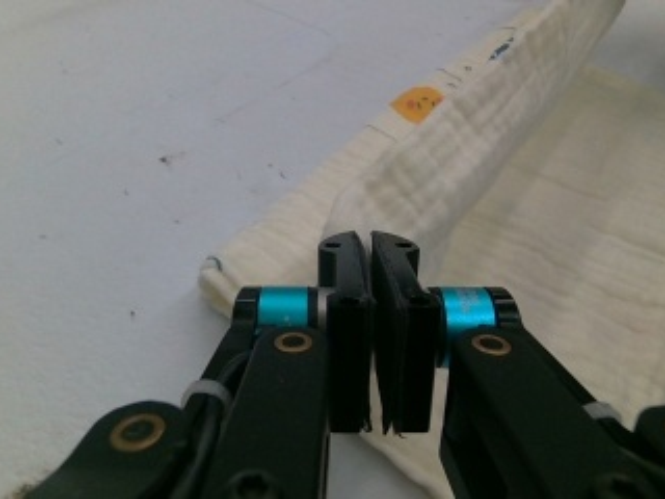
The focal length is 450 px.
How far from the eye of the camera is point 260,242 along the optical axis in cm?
17.7

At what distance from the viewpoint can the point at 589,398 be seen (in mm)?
65

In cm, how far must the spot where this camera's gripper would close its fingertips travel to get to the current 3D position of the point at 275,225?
7.9

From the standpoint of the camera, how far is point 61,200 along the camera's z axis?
0.655 ft

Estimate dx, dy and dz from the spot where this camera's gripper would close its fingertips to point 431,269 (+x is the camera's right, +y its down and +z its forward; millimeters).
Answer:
(33, 0, 69)

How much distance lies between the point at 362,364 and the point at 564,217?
0.570 ft

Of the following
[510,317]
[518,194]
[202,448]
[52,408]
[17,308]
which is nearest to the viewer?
[202,448]

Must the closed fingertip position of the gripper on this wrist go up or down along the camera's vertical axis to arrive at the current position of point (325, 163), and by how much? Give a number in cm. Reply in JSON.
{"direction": "up", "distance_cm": 5.0}

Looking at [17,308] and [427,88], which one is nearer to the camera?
[17,308]

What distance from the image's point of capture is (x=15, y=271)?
17.4cm

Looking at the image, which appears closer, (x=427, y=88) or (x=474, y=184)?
(x=474, y=184)

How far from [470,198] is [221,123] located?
0.139m

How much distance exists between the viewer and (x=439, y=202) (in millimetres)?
175

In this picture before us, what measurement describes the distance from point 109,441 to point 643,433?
0.216 feet

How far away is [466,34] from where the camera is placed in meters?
0.335

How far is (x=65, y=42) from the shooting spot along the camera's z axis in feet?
0.958

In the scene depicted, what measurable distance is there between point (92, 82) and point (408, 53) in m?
0.203

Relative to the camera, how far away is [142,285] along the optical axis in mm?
174

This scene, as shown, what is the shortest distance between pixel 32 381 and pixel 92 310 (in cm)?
3.0

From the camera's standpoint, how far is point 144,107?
250 millimetres

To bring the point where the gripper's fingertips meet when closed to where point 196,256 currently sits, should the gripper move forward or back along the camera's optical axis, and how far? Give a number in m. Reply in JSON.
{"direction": "forward", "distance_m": 0.071}

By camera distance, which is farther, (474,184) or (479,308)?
(474,184)

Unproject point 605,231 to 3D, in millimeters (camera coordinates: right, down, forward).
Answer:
(126, -8, 211)

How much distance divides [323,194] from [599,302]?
123 millimetres

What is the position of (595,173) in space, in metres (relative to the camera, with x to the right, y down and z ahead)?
(0.137, -0.040, 0.238)

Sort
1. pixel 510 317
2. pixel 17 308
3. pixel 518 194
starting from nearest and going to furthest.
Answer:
pixel 510 317 → pixel 17 308 → pixel 518 194

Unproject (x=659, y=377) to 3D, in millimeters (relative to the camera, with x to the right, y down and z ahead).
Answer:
(118, 46, 165)
